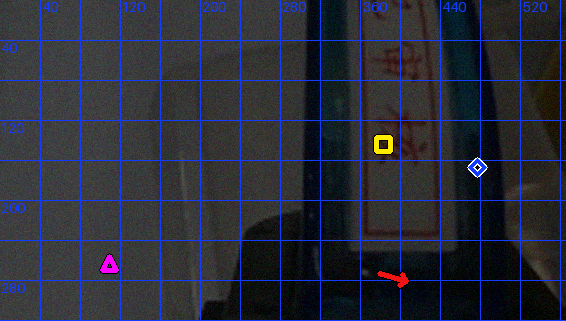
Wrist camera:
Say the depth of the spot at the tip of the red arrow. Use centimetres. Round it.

7 centimeters

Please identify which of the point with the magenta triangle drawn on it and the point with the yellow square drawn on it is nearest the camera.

The point with the yellow square drawn on it

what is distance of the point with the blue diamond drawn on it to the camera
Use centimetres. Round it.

7 centimeters

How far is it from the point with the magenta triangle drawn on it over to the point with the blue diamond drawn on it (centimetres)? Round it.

18 centimeters

